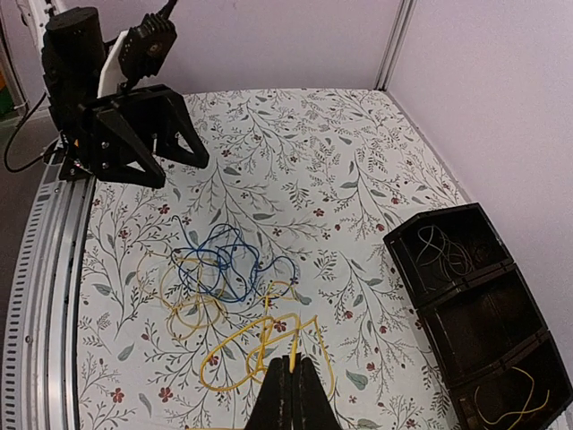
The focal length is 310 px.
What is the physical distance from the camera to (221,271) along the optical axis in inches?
16.08

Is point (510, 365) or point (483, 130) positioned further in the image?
point (483, 130)

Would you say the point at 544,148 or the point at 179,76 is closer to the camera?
the point at 544,148

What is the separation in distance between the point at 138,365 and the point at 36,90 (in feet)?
2.400

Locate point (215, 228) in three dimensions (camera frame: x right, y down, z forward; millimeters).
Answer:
(-108, 23, 450)

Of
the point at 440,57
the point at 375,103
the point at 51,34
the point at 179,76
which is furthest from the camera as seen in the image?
the point at 375,103

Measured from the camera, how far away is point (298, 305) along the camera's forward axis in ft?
1.288

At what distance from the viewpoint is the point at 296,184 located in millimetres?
524

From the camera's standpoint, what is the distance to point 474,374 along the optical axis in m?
0.291

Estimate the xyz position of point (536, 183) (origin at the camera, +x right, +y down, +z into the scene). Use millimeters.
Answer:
(434, -52, 408)

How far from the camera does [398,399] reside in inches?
12.68

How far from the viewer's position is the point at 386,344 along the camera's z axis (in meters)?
0.368

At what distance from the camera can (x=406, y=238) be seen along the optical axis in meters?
0.430

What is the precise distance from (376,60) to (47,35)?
31.59 inches

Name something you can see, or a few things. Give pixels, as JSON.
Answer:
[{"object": "thin yellow-orange looped cable", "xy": [260, 346]}, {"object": "paler yellowish cord", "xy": [176, 307]}, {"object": "thin blue looped cable", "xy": [225, 269]}, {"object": "black plastic three-compartment bin", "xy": [466, 296]}, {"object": "single yellowish strand", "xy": [522, 412]}]

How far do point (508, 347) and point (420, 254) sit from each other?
0.725ft

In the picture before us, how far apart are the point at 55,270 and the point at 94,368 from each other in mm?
171

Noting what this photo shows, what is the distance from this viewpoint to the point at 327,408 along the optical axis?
0.207ft
